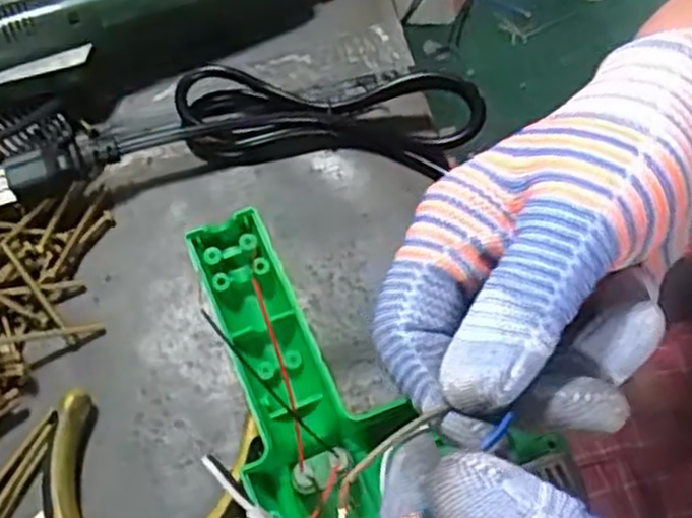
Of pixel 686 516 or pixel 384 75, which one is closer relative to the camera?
pixel 686 516

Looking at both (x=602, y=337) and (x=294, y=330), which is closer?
(x=602, y=337)

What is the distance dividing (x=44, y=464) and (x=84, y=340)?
56mm

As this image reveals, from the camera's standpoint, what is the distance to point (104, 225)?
1.259 feet

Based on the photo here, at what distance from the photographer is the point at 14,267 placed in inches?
14.22

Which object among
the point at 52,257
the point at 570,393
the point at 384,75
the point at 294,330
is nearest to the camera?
the point at 570,393

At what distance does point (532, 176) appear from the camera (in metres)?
0.214

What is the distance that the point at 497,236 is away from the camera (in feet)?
0.716

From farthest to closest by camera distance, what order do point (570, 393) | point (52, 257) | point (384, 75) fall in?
point (384, 75)
point (52, 257)
point (570, 393)

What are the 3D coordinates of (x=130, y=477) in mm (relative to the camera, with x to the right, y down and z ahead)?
(-90, 91, 327)

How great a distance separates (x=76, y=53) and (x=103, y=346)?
0.151 m

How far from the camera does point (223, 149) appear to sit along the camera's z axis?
0.398 meters

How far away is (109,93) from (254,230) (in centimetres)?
14.9

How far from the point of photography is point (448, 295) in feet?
0.720

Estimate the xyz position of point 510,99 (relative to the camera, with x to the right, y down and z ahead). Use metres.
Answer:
(0.308, -0.299, 1.483)

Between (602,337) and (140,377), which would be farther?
(140,377)

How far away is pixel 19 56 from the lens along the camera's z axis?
1.284 ft

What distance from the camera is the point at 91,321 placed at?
14.20 inches

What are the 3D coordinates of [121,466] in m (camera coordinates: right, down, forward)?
(-0.094, 0.087, 0.329)

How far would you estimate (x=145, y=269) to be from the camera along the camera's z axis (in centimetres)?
37.7

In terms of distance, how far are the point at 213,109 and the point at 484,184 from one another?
226mm

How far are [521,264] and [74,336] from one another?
22.7cm

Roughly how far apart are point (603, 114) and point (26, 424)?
0.870ft
